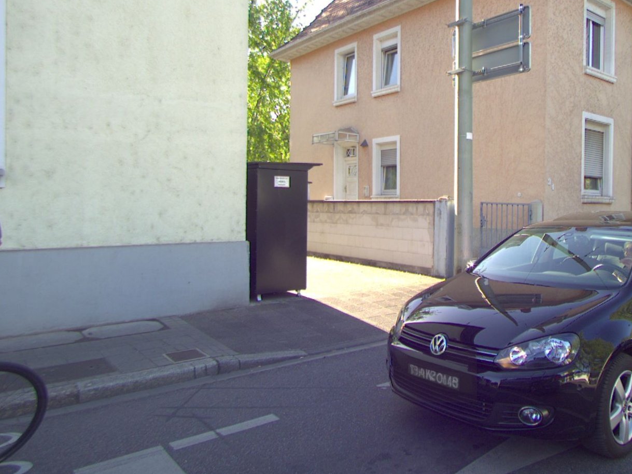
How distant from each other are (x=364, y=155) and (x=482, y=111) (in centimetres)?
502

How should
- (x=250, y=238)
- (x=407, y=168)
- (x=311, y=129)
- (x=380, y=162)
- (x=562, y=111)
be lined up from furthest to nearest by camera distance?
(x=311, y=129) → (x=380, y=162) → (x=407, y=168) → (x=562, y=111) → (x=250, y=238)

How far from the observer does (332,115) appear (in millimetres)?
18615

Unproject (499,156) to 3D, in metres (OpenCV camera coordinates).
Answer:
(4.66, -1.97, 12.60)

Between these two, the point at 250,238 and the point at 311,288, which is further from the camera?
the point at 311,288

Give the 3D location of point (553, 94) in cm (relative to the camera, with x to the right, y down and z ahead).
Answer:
(562, -323, 1152)

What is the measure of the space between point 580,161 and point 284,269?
28.9ft

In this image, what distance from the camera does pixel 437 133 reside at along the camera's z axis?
14.3 metres

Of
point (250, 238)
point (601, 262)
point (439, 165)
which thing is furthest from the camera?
point (439, 165)

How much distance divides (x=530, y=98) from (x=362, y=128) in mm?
6499

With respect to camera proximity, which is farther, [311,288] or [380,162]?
[380,162]

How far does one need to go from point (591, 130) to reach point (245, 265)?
34.3 feet

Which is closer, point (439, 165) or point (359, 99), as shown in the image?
point (439, 165)

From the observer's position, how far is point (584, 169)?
40.8 feet

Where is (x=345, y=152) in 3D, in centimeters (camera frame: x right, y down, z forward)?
(105, -292, 1850)

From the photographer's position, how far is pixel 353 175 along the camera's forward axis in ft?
59.9

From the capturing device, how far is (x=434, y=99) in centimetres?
1435

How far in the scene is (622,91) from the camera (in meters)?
13.4

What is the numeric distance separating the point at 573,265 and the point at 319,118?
15.2 metres

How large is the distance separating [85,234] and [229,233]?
5.77 ft

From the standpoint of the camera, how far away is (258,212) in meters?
7.52

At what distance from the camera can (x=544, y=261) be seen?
507cm

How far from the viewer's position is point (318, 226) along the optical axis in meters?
13.4
